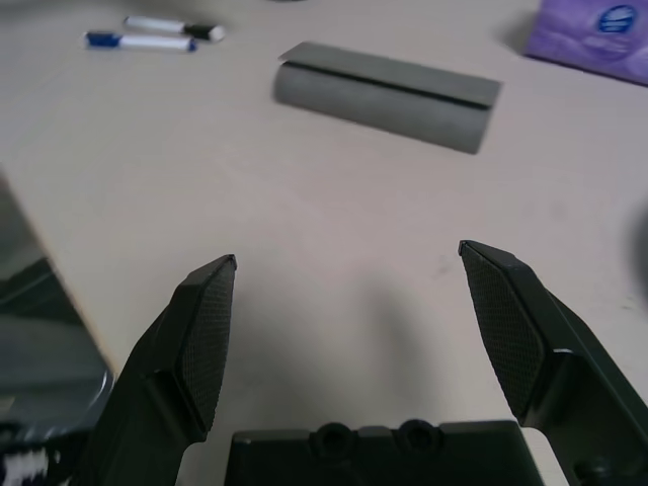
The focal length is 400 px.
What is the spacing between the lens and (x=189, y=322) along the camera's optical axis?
0.091 metres

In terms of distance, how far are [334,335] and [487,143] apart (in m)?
0.191

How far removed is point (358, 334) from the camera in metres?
0.180

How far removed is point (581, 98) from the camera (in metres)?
0.324

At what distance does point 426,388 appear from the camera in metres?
0.163

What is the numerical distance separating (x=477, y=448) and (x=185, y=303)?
6.9 centimetres

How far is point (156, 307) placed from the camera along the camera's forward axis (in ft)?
0.634

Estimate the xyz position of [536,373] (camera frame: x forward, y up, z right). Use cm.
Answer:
(8.2, -2.7, 4.5)

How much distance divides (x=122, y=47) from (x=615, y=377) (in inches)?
18.29

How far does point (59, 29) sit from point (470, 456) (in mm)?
538

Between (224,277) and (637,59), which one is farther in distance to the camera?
(637,59)

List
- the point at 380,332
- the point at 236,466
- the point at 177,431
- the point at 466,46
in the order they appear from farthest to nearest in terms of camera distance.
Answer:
the point at 466,46, the point at 380,332, the point at 177,431, the point at 236,466

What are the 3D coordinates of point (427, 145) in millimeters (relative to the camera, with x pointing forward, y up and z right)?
(281, 69, 77)

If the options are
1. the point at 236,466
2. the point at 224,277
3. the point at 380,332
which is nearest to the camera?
the point at 236,466

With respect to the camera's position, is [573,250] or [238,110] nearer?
[573,250]

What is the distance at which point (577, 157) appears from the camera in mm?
273

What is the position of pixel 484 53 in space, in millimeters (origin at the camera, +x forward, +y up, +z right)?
(380, 183, 160)

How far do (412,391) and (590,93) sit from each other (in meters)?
0.314

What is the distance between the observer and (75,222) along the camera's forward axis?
23.3 cm

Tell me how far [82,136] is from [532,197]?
1.029ft

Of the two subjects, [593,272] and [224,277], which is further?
[593,272]

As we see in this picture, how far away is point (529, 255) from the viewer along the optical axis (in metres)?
0.213

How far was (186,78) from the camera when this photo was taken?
351mm
